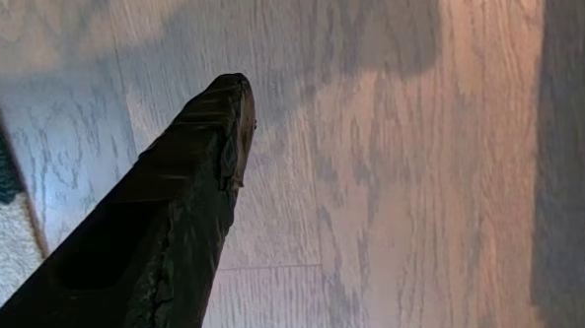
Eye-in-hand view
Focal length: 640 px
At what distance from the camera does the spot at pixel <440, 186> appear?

0.493 m

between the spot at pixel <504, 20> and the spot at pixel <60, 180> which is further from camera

The spot at pixel <60, 180>

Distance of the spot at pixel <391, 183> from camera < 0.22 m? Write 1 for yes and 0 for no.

0

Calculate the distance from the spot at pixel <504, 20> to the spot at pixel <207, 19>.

0.209 m

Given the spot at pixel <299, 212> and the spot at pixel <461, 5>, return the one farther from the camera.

The spot at pixel <299, 212>

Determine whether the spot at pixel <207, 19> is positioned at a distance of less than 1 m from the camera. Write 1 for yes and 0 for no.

1

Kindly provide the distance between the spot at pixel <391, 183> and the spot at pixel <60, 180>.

0.247 m

